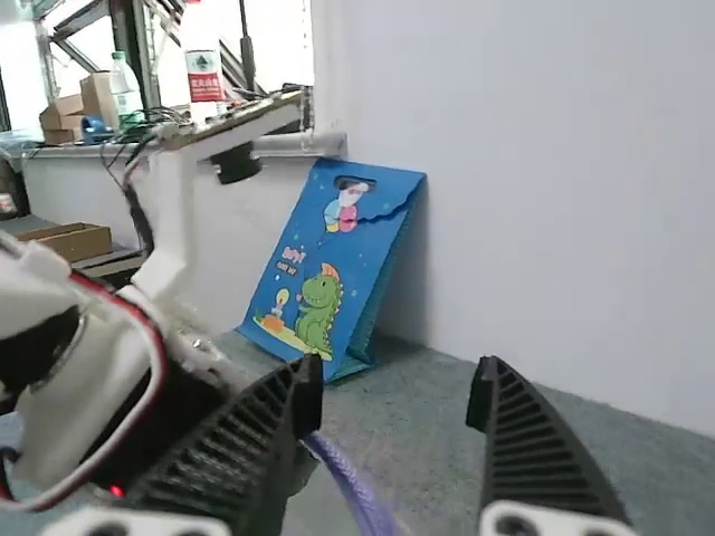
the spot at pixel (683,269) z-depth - 41.4 cm.
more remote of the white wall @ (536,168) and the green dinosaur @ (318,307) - The green dinosaur.
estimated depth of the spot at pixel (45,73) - 196.4 cm.
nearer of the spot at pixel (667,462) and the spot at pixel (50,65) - The spot at pixel (667,462).
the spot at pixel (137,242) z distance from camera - 118.4 cm.
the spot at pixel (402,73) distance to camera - 56.8 cm.
